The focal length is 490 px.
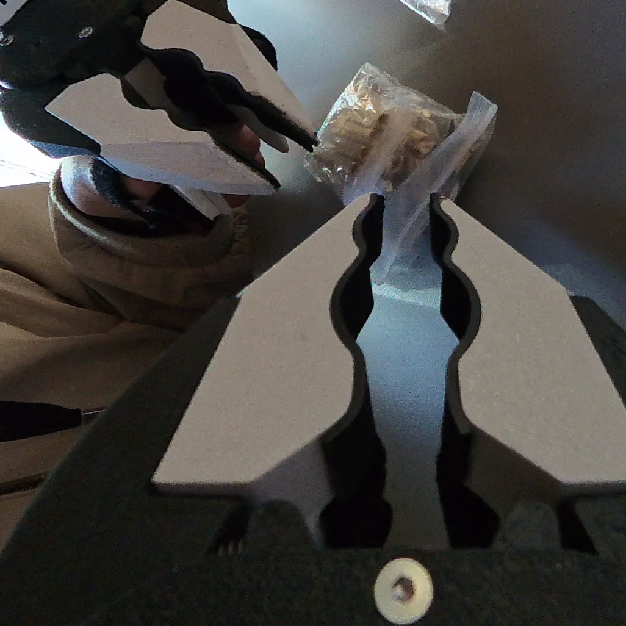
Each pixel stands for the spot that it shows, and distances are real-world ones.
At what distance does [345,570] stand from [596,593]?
0.084 ft

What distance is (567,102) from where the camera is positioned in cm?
13.1

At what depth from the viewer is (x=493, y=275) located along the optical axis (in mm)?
95

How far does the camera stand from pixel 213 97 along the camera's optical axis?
8.30 inches

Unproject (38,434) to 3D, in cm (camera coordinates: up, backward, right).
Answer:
(-7.2, -36.4, -16.4)

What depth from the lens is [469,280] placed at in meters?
0.095

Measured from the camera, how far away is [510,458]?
2.57 inches

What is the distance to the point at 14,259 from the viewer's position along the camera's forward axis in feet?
1.362

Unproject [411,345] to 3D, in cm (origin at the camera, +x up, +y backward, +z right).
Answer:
(-1.1, -17.3, 3.7)

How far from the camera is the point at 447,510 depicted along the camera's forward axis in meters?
0.147

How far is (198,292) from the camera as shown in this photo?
37.5cm

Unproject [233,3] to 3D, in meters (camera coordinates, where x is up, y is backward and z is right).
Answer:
(0.310, -0.482, -0.075)

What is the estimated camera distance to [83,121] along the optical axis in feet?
0.626
